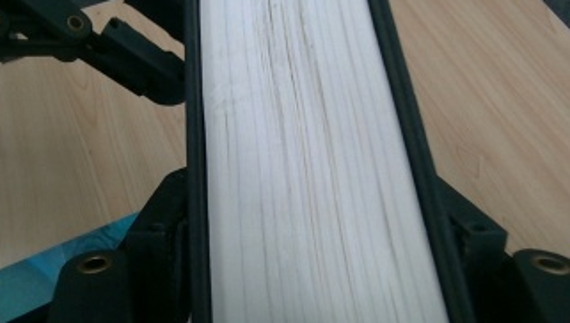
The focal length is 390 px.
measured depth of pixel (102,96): 34 cm
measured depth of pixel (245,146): 8 cm
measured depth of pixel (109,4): 39 cm
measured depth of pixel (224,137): 8 cm
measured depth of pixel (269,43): 9 cm
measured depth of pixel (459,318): 6 cm
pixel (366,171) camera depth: 8 cm
